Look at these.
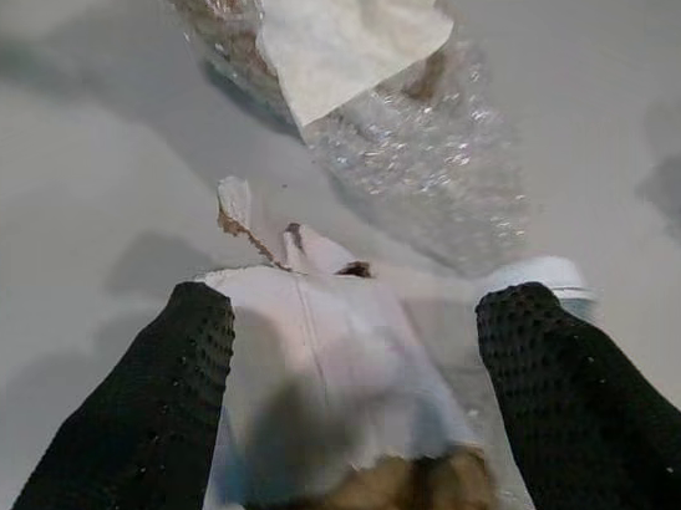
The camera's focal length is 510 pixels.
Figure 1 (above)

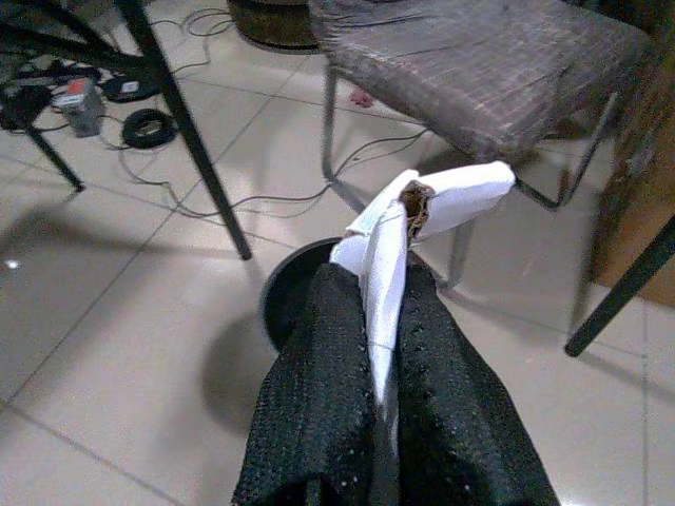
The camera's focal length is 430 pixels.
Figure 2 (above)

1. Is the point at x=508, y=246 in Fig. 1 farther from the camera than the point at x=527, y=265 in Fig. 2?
no
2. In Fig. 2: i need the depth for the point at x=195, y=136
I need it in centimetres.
roughly 70 cm
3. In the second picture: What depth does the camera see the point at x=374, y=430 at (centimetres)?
roughly 6 cm
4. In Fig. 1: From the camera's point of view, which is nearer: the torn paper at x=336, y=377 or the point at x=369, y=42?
the torn paper at x=336, y=377
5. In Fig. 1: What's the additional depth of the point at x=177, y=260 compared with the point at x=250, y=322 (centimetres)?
roughly 3 cm
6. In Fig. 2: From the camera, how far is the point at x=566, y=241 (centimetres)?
roughly 93 cm
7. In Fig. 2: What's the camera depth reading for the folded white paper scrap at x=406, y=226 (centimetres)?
roughly 8 cm
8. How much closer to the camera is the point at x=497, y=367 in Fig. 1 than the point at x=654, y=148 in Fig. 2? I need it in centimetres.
64 cm
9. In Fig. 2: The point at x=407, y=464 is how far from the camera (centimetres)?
roughly 6 cm
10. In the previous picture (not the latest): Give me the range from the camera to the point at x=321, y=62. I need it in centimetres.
roughly 14 cm
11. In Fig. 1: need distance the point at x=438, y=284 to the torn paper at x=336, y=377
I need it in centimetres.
roughly 6 cm
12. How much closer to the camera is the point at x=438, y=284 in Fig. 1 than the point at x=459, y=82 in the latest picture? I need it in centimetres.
45 cm
